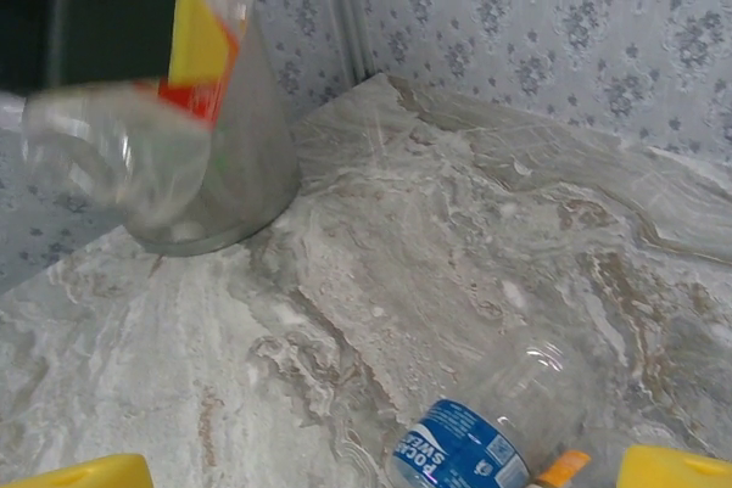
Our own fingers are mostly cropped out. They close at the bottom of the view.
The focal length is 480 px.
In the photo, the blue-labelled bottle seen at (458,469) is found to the right of the gripper.
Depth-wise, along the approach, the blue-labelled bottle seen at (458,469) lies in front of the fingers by 11.4 cm.
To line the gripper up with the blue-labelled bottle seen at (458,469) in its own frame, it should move 4.0 cm right and 11.6 cm down.
